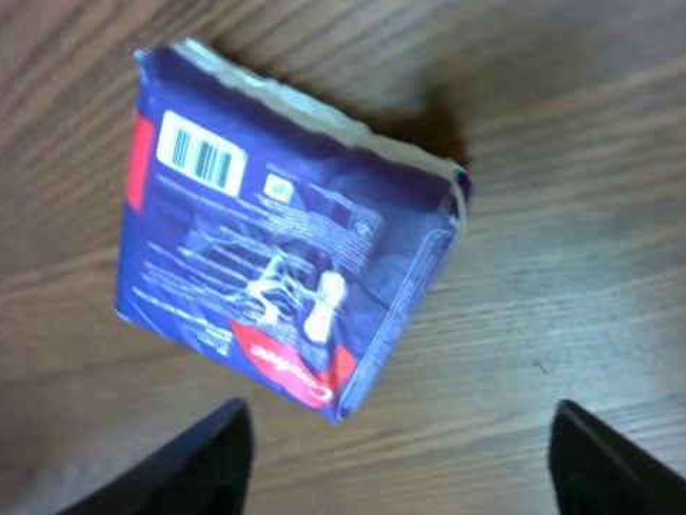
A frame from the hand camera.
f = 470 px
Is the package's width under 49 mm?
(A) Yes (B) No

(B)

Could you tell me how far apart the package at x=296, y=213 and the barcode at x=197, y=152 really are?
(A) 27 mm (B) 41 mm

(B)

How long would the barcode at x=197, y=152 be if I held it up to a ruler?
(A) 72 mm (B) 33 mm

(B)

Could you estimate how far the package is from the camera?
(A) 166 mm (B) 113 mm

(A)

